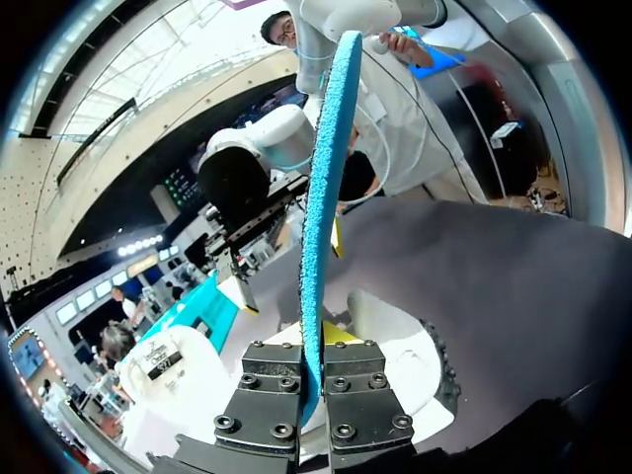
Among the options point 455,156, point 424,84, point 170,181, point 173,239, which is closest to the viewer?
point 455,156

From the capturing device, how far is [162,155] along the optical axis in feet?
15.108

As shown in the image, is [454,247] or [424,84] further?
[424,84]

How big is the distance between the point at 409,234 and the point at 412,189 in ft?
1.337

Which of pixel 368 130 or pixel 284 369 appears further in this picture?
pixel 368 130

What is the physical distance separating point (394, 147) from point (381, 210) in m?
0.249

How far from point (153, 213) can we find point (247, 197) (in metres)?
6.922

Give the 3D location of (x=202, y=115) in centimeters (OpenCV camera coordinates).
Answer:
(-322.7, -366.5, 461.2)

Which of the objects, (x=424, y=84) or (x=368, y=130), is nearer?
(x=368, y=130)

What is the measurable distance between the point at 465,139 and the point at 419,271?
5.350ft

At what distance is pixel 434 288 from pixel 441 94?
1.624m

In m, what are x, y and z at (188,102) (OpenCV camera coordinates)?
(-3.635, -4.013, 4.196)

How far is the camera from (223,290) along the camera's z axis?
0.557 feet

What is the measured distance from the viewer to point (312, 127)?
34.8cm

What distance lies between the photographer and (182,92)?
3995mm

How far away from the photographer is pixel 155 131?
4225 mm

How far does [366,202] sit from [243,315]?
25.20 inches

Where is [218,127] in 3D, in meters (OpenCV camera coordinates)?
(-2.762, -3.284, 4.943)

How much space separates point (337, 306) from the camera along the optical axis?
13.30 inches

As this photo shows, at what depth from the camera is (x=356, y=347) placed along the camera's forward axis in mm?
86

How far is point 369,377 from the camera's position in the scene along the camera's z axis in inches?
2.63

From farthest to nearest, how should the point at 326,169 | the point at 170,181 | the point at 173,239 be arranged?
the point at 173,239 > the point at 170,181 > the point at 326,169

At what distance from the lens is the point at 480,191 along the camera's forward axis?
1.951ft
